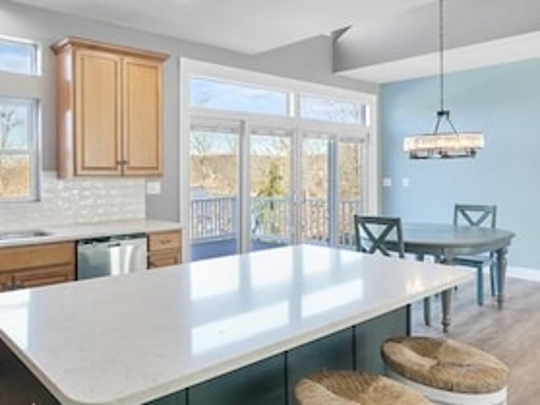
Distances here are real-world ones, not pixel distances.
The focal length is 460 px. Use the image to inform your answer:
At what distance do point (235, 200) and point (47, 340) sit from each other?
4.13 m

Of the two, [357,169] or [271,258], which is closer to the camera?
[271,258]

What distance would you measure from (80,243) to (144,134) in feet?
3.96

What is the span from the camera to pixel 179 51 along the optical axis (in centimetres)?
445

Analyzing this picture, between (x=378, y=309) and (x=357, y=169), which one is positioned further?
(x=357, y=169)

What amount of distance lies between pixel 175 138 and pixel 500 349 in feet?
10.2

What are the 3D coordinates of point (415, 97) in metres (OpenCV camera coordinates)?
(1.94, -1.55, 7.50)

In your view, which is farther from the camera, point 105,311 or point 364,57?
point 364,57

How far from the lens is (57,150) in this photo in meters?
3.42

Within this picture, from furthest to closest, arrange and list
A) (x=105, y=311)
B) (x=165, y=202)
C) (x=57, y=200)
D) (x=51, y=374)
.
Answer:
(x=165, y=202) > (x=57, y=200) > (x=105, y=311) > (x=51, y=374)

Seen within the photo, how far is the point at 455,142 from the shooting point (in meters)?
4.92

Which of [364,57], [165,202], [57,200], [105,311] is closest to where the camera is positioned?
[105,311]

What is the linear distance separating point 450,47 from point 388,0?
2278 mm

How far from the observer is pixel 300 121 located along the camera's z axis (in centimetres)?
617

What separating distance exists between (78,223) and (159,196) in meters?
0.92

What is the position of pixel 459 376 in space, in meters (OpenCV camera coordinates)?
(0.59, 0.58, 1.83)

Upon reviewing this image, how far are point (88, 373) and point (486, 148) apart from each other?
6.80 m

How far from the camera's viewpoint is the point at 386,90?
772cm

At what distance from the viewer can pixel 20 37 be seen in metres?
3.17

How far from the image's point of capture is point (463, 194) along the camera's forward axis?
724 centimetres

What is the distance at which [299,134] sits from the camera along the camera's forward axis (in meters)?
6.14

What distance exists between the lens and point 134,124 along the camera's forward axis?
3.72 meters

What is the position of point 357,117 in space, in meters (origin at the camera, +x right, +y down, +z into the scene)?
(1.15, -1.28, 7.43)
